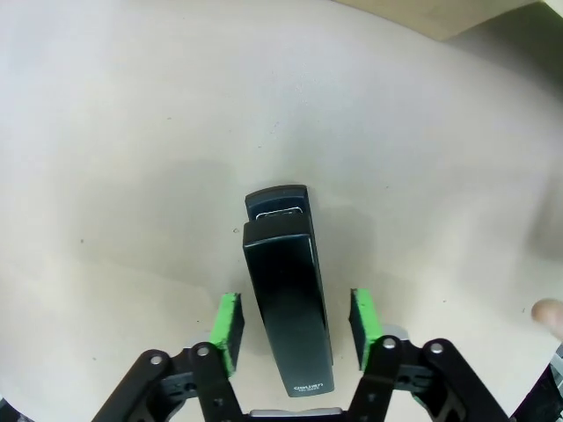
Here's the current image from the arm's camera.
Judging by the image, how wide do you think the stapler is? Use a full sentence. The width of the stapler is 2.8 centimeters.
